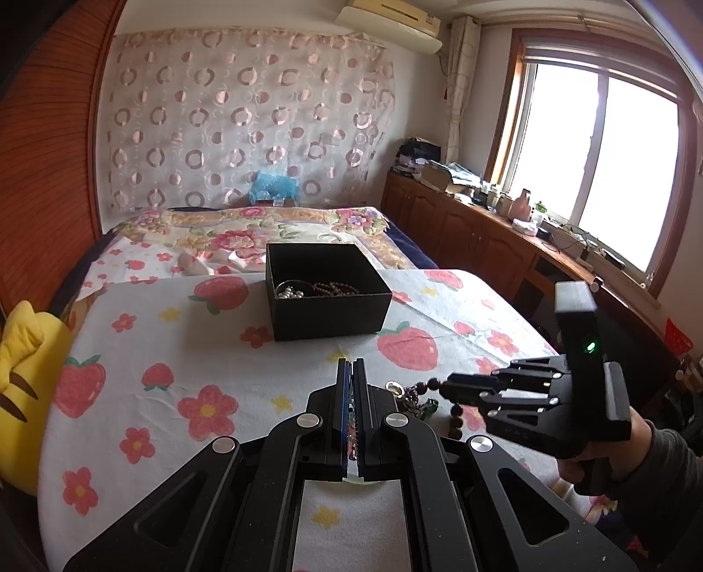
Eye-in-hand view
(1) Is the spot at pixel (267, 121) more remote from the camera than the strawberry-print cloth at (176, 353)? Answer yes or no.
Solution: Yes
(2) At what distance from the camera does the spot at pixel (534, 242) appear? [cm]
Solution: About 117.7 centimeters
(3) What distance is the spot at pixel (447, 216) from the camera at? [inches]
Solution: About 66.3 inches
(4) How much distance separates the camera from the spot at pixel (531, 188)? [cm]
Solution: About 157.7 centimeters
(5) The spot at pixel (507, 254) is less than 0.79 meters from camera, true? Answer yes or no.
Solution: No
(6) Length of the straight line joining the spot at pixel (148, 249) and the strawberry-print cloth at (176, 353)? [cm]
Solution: About 87.8 centimeters
